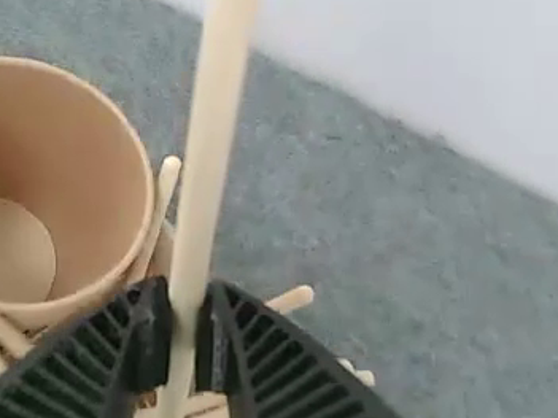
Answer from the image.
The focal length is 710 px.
Prompt: Which of pixel 261,61 and pixel 256,359 is at the front, depth-wise?
Response: pixel 256,359

Prompt: I want to know how far pixel 259,186 is from the camera.
Response: 459 mm

Prompt: So how far away from us is pixel 306,375 in this picture?
Response: 103 mm

Prompt: Which object has the greater depth, pixel 207,369 or pixel 85,32?
Response: pixel 85,32

Prompt: does pixel 258,81 exceed 670 mm in distance from the camera
Answer yes or no.
Response: no

Prompt: Quick check: how far is pixel 256,359 from pixel 85,32?
Response: 392 mm

Prompt: Please estimate how far pixel 258,81 lies from pixel 261,61.
Response: 20 mm

